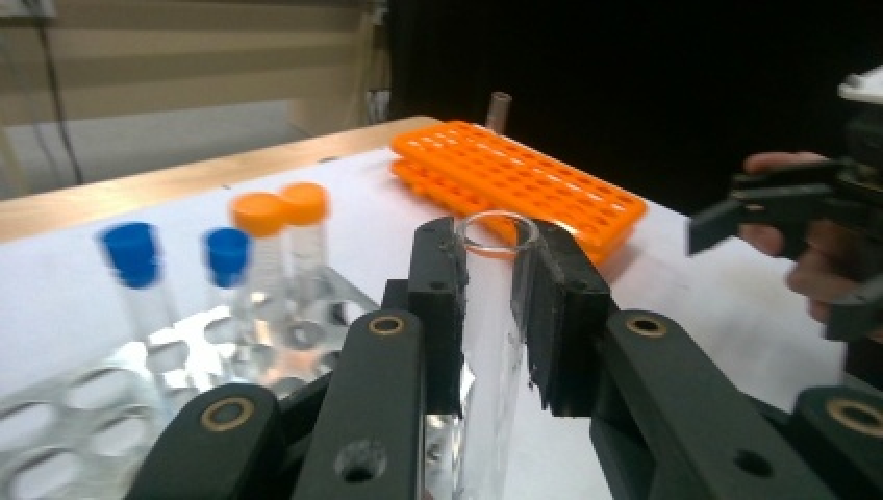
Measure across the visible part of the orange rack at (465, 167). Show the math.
Real size ~ 24.7 cm
Opposite edges: (394, 138), (623, 239)
Size in pixels = sqrt((623 - 394)**2 + (239 - 138)**2) = 250 px
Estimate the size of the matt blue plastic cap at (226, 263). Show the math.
Real size ~ 2.2 cm
Opposite edges: (226, 228), (226, 286)
Size in pixels = 286 - 228 = 58 px
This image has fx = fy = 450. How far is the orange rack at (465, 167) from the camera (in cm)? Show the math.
Distance from the camera = focal length * real size / size in pixels = 450 * 24.7 / 250 = 44.5 cm
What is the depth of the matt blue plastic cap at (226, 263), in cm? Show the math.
Distance from the camera = focal length * real size / size in pixels = 450 * 2.2 / 58 = 17.1 cm
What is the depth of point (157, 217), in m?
0.37
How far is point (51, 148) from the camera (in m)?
1.26
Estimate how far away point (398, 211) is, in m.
0.45
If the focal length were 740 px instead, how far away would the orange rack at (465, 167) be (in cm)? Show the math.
Distance from the camera = focal length * real size / size in pixels = 740 * 24.7 / 250 = 73.1 cm
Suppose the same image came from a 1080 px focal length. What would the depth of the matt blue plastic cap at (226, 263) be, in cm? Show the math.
Distance from the camera = focal length * real size / size in pixels = 1080 * 2.2 / 58 = 41.0 cm
